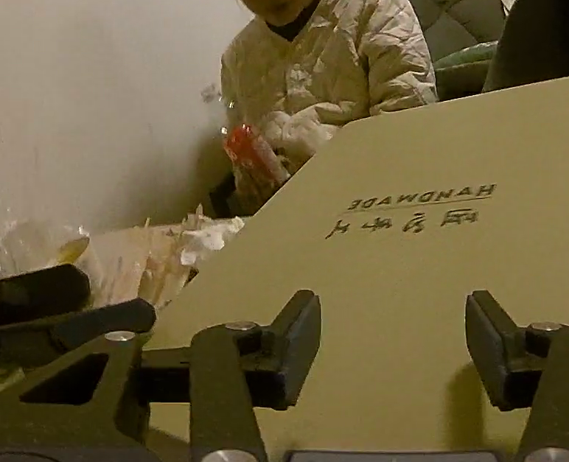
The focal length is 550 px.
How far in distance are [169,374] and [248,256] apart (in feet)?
0.51

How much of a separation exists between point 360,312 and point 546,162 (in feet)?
0.31

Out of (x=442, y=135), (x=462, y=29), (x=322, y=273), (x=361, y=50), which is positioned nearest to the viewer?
(x=322, y=273)

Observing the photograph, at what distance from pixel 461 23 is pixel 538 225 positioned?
176.7 cm

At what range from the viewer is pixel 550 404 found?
0.07 m

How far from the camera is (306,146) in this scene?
2.817 feet

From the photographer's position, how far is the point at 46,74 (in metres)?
0.92

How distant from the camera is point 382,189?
0.24 metres

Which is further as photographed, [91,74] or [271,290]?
[91,74]

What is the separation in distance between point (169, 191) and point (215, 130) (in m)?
0.19

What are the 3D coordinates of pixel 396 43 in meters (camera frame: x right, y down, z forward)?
(0.173, -0.296, 0.825)

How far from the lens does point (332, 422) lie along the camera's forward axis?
0.14 m

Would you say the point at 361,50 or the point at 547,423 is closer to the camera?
the point at 547,423

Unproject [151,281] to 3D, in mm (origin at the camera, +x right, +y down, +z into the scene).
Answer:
(-134, 51, 542)

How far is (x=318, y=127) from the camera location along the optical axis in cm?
86.3

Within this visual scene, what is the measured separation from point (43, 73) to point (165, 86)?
27.9 cm

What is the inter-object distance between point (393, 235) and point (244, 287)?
0.213 ft

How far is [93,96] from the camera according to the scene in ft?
3.26

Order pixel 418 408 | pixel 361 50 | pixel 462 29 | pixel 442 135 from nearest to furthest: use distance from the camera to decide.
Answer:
pixel 418 408 < pixel 442 135 < pixel 361 50 < pixel 462 29

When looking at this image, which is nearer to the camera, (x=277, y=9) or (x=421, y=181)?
(x=421, y=181)

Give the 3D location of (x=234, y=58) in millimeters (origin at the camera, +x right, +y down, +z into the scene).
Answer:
(-105, -330, 1034)

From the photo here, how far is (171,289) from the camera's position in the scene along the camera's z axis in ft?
1.71

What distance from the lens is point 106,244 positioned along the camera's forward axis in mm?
724
